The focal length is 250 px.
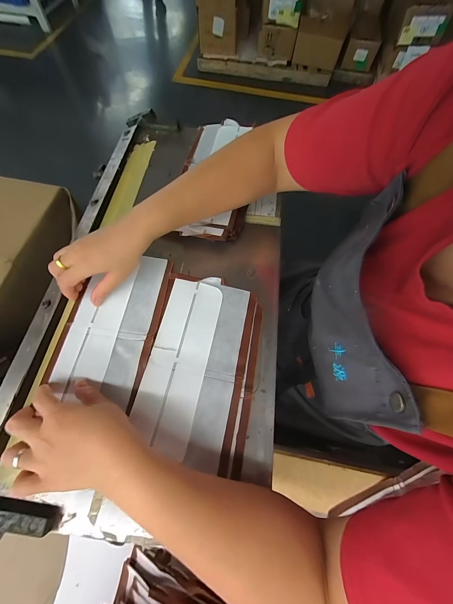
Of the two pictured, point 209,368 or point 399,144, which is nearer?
point 399,144

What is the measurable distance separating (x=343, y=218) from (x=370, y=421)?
395 mm

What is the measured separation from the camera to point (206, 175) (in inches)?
11.65

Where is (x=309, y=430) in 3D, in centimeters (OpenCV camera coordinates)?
(14.7, 22.8, 43.9)

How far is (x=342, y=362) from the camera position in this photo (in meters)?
0.240

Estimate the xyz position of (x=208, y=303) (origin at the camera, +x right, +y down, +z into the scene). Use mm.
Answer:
(-24, 1, 333)

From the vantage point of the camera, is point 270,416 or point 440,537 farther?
point 270,416

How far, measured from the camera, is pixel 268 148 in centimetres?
29.8

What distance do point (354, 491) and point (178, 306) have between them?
375 millimetres

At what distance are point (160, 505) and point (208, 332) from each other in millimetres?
174

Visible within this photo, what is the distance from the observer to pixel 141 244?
11.87 inches

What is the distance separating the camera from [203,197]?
310mm

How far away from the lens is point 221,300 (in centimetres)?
33.5

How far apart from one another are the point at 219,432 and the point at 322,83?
2766 millimetres

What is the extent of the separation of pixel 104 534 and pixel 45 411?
0.427ft

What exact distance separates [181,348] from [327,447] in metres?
0.333

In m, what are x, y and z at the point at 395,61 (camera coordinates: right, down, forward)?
(1.169, -1.666, 1.713)

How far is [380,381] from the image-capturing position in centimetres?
20.3

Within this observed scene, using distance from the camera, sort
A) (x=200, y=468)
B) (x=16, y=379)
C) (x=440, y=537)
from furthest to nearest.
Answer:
(x=16, y=379) → (x=200, y=468) → (x=440, y=537)

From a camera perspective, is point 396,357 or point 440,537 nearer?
point 440,537

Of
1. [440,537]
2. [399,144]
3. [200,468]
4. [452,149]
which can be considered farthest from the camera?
[200,468]

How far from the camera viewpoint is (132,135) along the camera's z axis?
46.9 cm

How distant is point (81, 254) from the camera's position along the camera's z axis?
286mm
